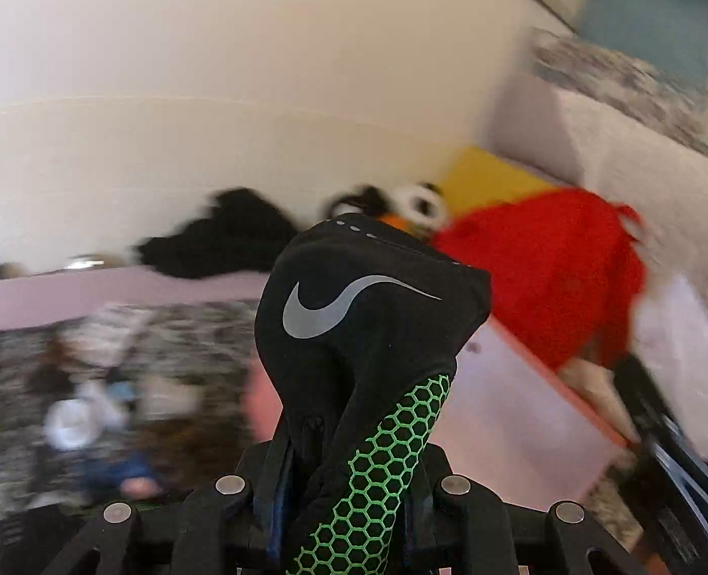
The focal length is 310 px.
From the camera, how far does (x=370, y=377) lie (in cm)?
8.6

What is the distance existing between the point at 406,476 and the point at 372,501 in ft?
0.035

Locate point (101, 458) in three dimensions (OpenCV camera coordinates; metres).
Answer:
(-0.251, 0.168, 0.234)

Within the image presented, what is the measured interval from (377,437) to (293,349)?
37mm

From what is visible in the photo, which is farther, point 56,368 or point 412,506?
point 56,368

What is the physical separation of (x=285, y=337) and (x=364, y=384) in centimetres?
3.0

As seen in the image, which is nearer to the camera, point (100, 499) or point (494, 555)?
point (494, 555)

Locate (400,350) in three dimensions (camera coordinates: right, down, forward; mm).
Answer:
(12, 17, 88)

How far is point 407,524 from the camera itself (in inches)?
2.51

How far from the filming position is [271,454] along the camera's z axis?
83mm

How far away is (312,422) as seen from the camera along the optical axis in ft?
0.295

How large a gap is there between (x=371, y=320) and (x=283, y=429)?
42mm

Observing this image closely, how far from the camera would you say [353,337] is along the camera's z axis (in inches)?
3.68

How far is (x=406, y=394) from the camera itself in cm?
8.5

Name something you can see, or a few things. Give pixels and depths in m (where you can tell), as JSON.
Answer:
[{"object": "penguin plush", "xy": [409, 202]}, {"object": "red garment", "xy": [546, 273]}, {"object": "black glove", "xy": [363, 324], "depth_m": 0.093}]

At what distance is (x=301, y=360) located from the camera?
0.097m

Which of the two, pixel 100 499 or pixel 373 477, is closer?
pixel 373 477

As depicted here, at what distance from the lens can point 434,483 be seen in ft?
0.248
